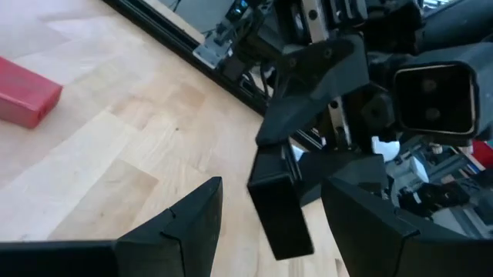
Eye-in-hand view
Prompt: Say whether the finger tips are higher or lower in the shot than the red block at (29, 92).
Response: lower

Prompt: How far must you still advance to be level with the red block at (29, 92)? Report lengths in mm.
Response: ~119 millimeters

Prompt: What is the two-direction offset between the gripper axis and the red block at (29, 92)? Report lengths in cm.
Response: left 20 centimeters and up 2 centimeters

